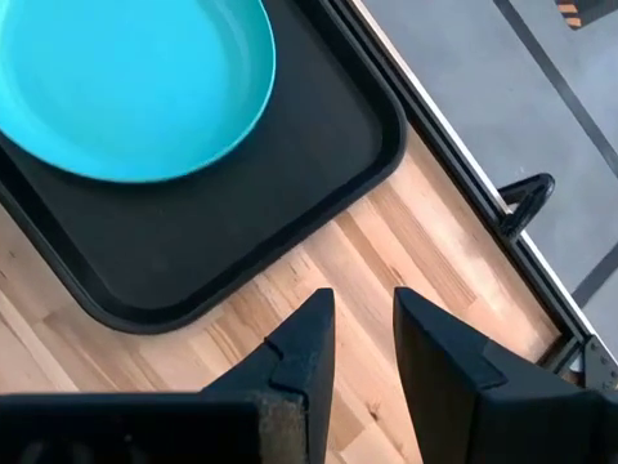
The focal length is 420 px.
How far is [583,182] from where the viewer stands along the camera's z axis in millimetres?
1596

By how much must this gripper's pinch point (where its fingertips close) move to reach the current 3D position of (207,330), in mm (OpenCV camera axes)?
(-106, 70, 271)

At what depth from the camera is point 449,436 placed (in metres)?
0.069

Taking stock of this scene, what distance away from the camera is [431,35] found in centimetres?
153.2

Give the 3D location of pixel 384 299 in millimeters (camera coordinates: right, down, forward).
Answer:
(77, 69, 424)

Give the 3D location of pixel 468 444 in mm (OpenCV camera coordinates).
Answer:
(24, 32, 62)

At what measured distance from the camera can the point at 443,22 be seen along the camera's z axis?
1556 mm

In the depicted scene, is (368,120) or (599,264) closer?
(368,120)

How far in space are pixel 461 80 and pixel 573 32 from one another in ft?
2.145

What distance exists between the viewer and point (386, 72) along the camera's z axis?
443 mm

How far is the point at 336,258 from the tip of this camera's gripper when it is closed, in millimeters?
311

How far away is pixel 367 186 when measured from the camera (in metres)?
0.416

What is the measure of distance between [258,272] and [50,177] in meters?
0.195

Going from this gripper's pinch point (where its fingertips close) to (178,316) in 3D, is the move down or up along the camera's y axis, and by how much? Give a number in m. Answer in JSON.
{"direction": "down", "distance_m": 0.053}

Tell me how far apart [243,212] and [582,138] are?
173.7cm

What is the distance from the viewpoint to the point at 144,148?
0.385m

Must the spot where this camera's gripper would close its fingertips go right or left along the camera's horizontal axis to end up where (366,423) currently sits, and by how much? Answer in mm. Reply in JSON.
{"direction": "right", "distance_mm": 40}

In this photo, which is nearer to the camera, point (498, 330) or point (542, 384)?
point (542, 384)

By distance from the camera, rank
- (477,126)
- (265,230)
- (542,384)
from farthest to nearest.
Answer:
(477,126) → (265,230) → (542,384)

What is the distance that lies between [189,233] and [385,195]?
0.202 meters

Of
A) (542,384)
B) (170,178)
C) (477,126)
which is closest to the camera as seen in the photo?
(542,384)

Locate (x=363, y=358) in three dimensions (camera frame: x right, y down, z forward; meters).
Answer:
(0.054, 0.125, 0.409)

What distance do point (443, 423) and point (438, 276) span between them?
0.389 meters

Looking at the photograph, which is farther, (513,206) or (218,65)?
(513,206)

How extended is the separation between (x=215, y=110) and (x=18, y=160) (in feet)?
0.562

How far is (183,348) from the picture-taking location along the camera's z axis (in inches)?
14.65

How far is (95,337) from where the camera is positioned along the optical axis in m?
0.357
